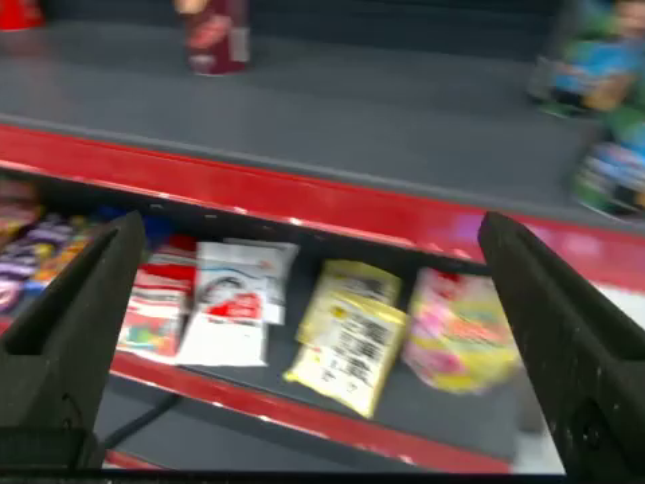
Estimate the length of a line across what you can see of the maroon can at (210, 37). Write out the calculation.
True size ≈ 7.0 cm
Edges: (186, 37), (249, 37)
Size in the image = 249 − 186 = 63 px
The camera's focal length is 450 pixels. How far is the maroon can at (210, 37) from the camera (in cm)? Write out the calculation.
Distance = focal length × true size / size in the image = 450 × 7.0 / 63 = 50.0 cm
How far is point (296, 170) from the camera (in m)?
0.357
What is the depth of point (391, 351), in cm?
70.6
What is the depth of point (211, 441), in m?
1.022
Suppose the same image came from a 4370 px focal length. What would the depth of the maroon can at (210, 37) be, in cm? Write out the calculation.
Distance = focal length × true size / size in the image = 4370 × 7.0 / 63 = 485.6 cm
